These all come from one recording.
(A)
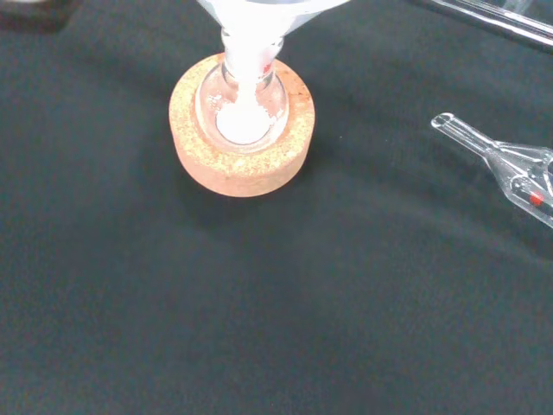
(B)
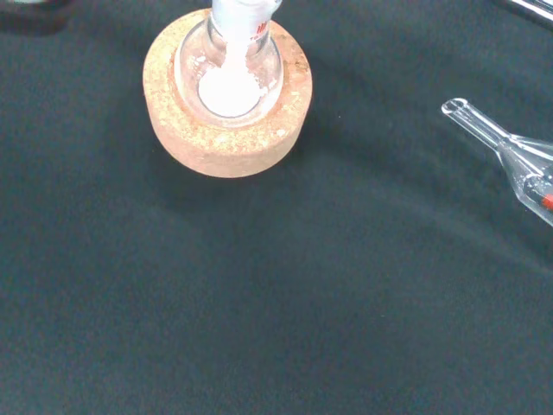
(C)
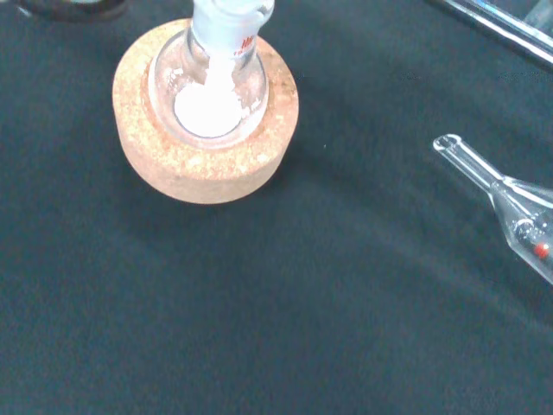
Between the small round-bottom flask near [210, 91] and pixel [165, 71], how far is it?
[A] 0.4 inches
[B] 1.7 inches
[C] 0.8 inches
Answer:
[C] 0.8 inches
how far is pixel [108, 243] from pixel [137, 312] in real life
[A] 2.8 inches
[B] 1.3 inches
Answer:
[B] 1.3 inches
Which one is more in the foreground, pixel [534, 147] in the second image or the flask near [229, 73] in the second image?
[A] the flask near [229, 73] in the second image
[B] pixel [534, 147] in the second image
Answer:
[A] the flask near [229, 73] in the second image
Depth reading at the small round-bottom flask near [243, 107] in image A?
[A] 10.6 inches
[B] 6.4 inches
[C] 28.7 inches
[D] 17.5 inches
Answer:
[A] 10.6 inches
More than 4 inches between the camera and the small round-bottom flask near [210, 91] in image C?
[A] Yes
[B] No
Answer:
[A] Yes
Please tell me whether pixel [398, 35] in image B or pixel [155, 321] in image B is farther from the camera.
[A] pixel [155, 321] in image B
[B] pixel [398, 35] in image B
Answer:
[B] pixel [398, 35] in image B
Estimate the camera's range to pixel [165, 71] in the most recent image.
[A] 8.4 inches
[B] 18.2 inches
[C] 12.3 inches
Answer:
[A] 8.4 inches
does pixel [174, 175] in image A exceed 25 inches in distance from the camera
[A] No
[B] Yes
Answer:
[A] No
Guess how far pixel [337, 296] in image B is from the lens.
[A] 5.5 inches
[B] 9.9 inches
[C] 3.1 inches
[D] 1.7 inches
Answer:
[B] 9.9 inches
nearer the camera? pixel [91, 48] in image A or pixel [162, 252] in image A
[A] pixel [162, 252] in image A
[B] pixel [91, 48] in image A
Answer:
[A] pixel [162, 252] in image A
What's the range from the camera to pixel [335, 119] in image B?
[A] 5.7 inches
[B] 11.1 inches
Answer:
[B] 11.1 inches
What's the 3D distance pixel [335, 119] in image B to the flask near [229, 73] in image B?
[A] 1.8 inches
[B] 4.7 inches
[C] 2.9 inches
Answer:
[C] 2.9 inches
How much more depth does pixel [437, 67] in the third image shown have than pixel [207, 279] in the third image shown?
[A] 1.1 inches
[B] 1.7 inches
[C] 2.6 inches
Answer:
[C] 2.6 inches
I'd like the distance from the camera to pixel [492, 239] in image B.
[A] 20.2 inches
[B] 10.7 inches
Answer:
[B] 10.7 inches
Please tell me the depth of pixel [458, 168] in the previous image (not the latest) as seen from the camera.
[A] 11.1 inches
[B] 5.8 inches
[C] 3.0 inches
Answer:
[A] 11.1 inches
